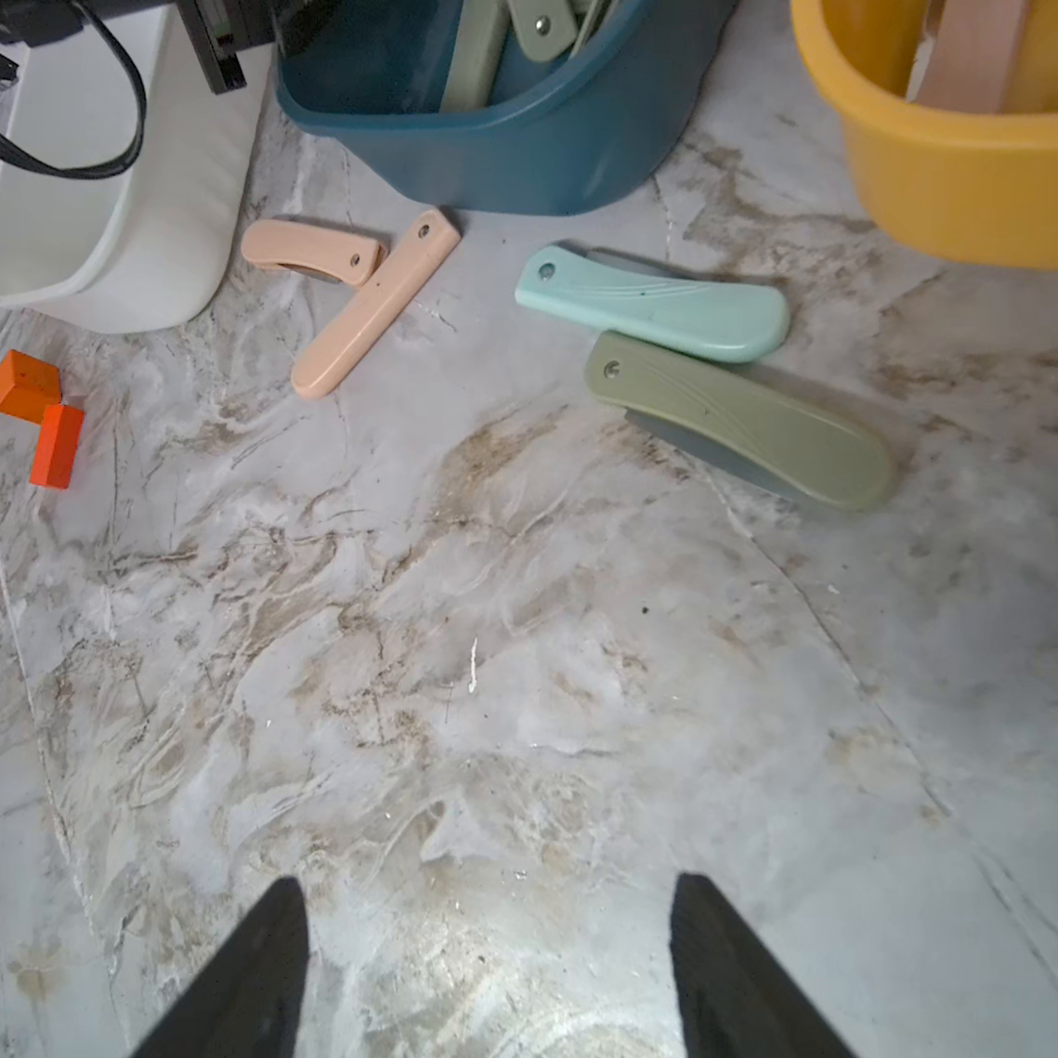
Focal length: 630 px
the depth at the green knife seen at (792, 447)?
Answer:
7.0 inches
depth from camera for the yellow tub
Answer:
5.2 inches
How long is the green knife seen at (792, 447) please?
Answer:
3.9 inches
